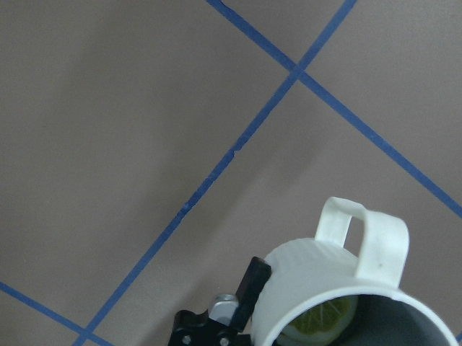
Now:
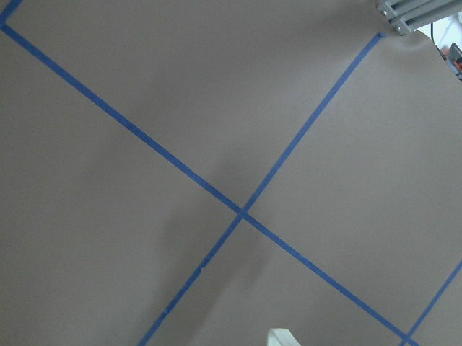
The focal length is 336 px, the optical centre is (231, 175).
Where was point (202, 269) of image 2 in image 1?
[236, 152]
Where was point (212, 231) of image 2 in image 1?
[251, 96]
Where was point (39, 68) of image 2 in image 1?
out of view
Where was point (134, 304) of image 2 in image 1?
[146, 193]
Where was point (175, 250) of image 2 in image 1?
[199, 122]
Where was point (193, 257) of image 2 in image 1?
[224, 134]
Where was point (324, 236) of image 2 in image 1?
[422, 114]
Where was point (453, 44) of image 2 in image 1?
out of view
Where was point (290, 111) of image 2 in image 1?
out of view
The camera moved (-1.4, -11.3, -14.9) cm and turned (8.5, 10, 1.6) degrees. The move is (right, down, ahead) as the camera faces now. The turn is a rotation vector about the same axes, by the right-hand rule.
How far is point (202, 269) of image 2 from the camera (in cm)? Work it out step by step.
In image 1: (236, 152)
Lens distortion: small
With the camera's turn undone = (236, 152) rotated by (-8.5, -10, -1.6) degrees = (177, 203)
Parallax in y = 203 − 269 = -66 px
Pixels from centre = 203 − 175 = 28 px
Depth = (focal length × move down − pixels from centre × move ahead) ÷ parallax = (336 × (-11.3) − 28 × (-14.9)) ÷ (-66) = (-3796.8 − (-417.2)) ÷ (-66) = -3379.6 ÷ (-66) = 51.2 cm
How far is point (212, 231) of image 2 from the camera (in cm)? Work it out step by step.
In image 1: (251, 96)
Lens distortion: small
With the camera's turn undone = (251, 96) rotated by (-8.5, -10, -1.6) degrees = (191, 147)
Parallax in y = 147 − 231 = -84 px
Pixels from centre = 147 − 175 = -28 px
Depth = (focal length × move down − pixels from centre × move ahead) ÷ parallax = (336 × (-11.3) − (-28) × (-14.9)) ÷ (-84) = (-3796.8 − 417.2) ÷ (-84) = -4214 ÷ (-84) = 50.2 cm
